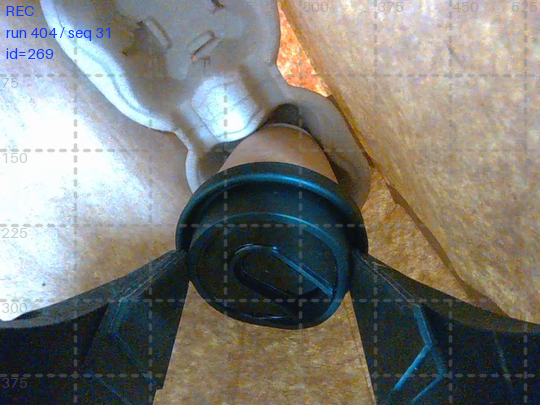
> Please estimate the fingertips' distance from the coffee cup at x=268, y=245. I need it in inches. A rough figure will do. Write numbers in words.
One inch
